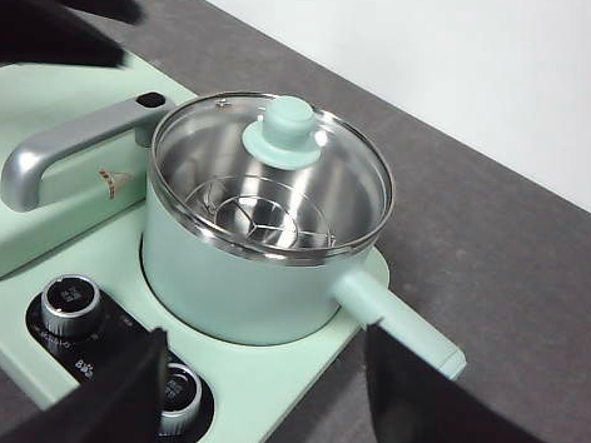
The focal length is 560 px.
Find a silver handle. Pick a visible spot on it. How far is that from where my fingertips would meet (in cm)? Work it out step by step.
Where the fingertips would meet: pixel (270, 345), depth ≈ 12.3 cm
Silver handle: pixel (143, 112), depth ≈ 39.9 cm
Forward = object depth − fingertip depth = 39.9 − 12.3 = 27.6 cm
Right of the fingertips ≈ -8.7 cm
Down from the fingertips ≈ -9.9 cm
Distance = √(forward² + right² + down²) = √(27.6² + (-8.7)² + (-9.9)²) = 30.6 cm
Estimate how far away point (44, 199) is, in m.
0.364
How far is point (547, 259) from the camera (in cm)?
58.1
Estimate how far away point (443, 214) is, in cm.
60.0
